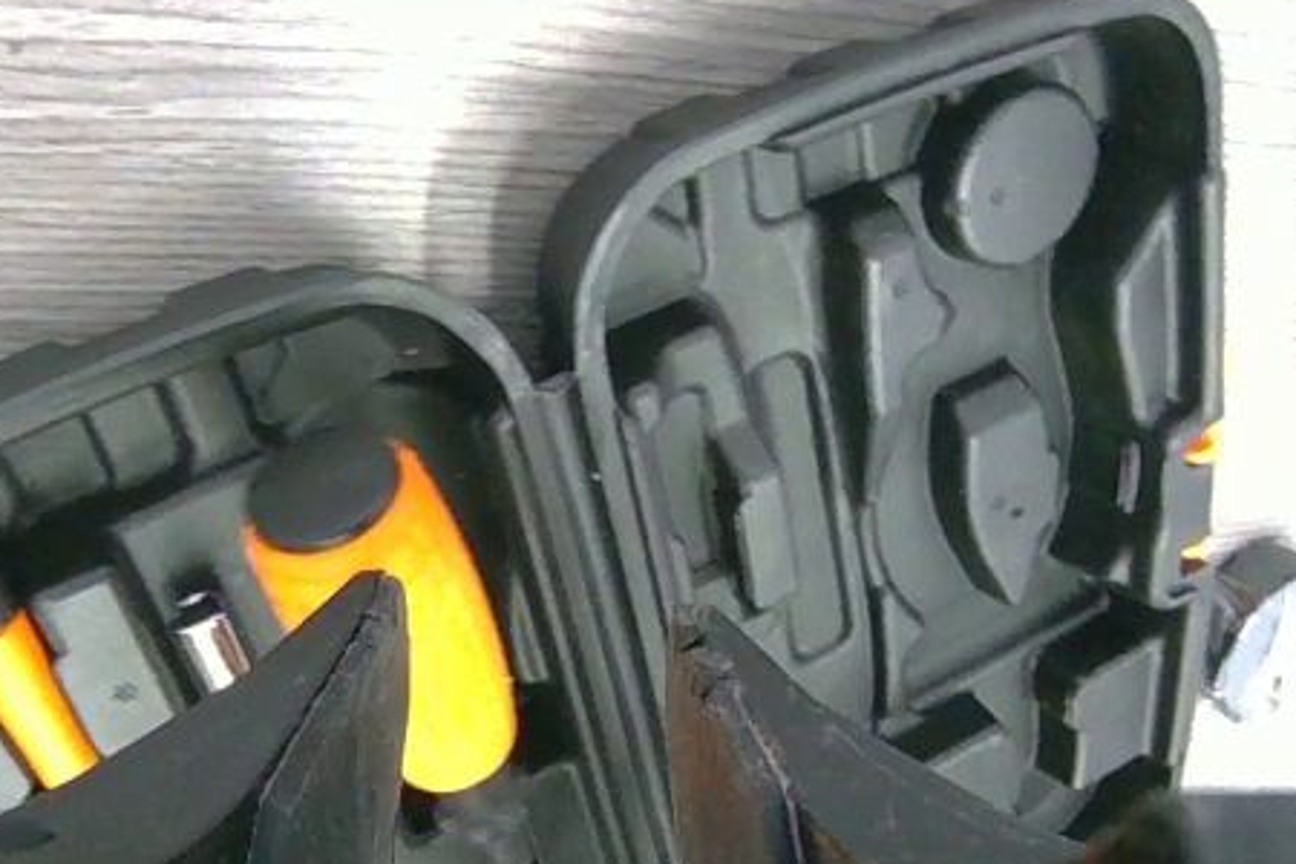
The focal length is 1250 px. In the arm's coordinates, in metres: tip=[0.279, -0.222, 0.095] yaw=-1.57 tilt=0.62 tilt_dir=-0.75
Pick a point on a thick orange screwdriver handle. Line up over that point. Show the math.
Thick orange screwdriver handle: pixel (347, 502)
Going straight down, the gripper lands at: (427, 509)
Gap right in the image ≈ -0.010 m
Gap up in the image ≈ 0.002 m
Image right, in the arm's axes = (cos(yaw), sin(yaw)) = (cos(-1.57), sin(-1.57)) = (0.001, -1.000)
Image up, in the arm's axes = (-sin(yaw), cos(yaw)) = (1.000, 0.001)
Move = gap right · image right + gap up · image up = -0.010 · (0.001, -1.000) + 0.002 · (1.000, 0.001) = (0.002, 0.010) m
Target = tip + move = (0.279, -0.222) + (0.002, 0.010) = (0.281, -0.212) m
Distance to move = √(0.002² + 0.010²) = 0.010 m
Lined up before the move (within 0.02 m)? 0.010 < 0.02, so yes
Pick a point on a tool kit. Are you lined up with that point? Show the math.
Tool kit: pixel (856, 424)
Going straight down, the gripper lands at: (427, 509)
Gap right in the image ≈ 0.105 m
Gap up in the image ≈ -0.018 m (measured parallel to the ground, though from here the point appears above the landing spot)
Image right, in the arm's axes = (cos(yaw), sin(yaw)) = (cos(-1.57), sin(-1.57)) = (0.001, -1.000)
Image up, in the arm's axes = (-sin(yaw), cos(yaw)) = (1.000, 0.001)
Move = gap right · image right + gap up · image up = 0.105 · (0.001, -1.000) + (-0.018) · (1.000, 0.001) = (-0.018, -0.105) m
Target = tip + move = (0.279, -0.222) + (-0.018, -0.105) = (0.261, -0.327) m
Distance to move = √((-0.018)² + (-0.105)²) = 0.107 m
Lined up (within 0.02 m)? 0.107 ≥ 0.02, so no
